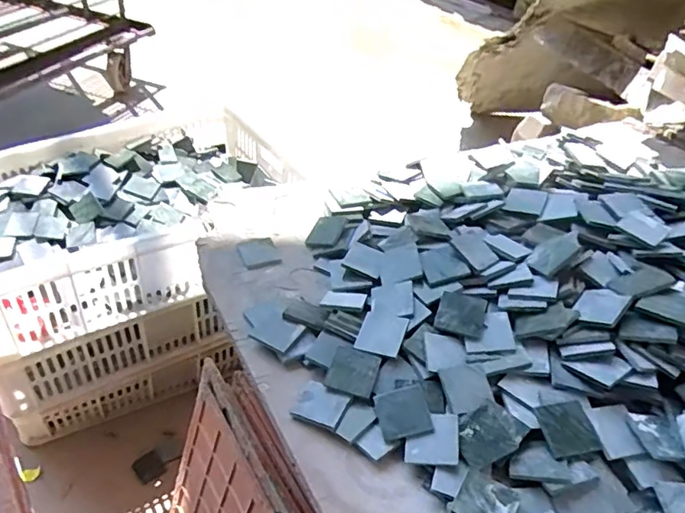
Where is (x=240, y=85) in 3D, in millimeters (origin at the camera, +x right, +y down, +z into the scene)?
(-380, -623, 2063)

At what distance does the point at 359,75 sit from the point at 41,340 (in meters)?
1.710

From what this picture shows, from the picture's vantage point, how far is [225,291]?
2.204ft

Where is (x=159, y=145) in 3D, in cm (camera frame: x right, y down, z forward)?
(-34.8, -20.9, 103.9)

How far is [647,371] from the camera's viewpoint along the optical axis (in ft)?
1.858

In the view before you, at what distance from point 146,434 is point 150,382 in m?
0.112

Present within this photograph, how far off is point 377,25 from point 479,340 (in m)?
2.070

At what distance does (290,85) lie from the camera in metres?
2.147

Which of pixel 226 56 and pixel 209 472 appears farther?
pixel 226 56

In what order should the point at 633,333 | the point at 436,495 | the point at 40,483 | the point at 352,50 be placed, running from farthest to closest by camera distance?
the point at 352,50
the point at 40,483
the point at 633,333
the point at 436,495

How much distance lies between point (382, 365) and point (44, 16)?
65.93 inches

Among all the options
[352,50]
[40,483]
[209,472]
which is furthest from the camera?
[352,50]

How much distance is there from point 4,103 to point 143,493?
0.978 m

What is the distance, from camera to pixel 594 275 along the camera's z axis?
66.2 cm

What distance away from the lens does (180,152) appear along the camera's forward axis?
1068mm

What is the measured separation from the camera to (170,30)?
1835 mm

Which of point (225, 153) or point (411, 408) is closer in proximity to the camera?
point (411, 408)

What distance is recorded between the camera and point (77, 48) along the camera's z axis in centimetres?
156.8

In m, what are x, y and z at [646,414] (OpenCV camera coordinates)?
(0.299, 0.158, 0.565)

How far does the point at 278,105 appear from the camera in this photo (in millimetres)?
2149

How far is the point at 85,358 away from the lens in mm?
856

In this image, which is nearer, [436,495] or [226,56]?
[436,495]

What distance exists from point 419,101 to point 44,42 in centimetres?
129.6
